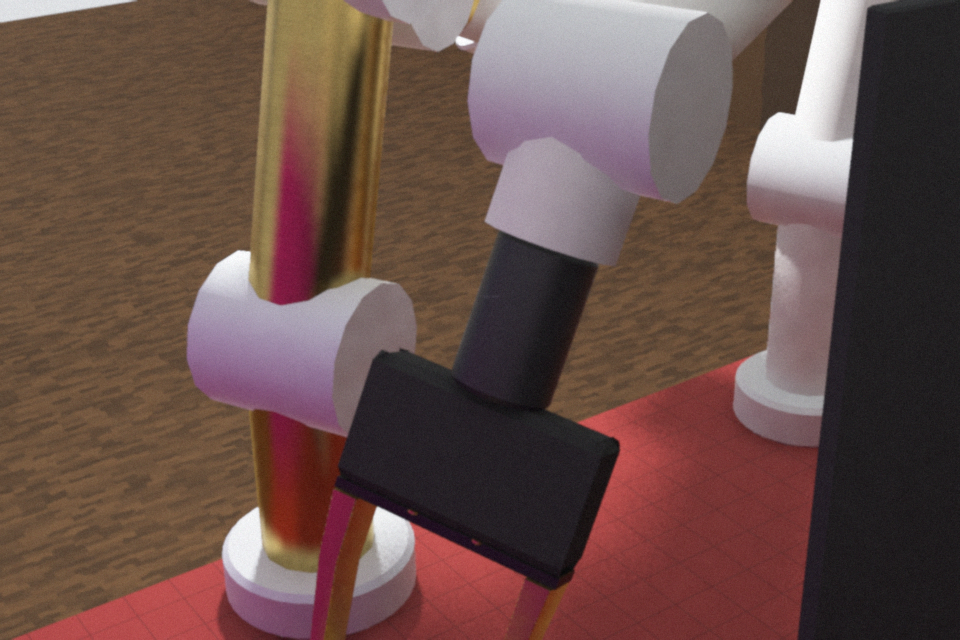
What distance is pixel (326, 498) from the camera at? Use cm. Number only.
87.5
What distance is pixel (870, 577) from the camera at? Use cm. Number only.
50.4
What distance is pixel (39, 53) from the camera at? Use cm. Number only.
465.9
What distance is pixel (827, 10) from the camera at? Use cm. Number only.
101.2
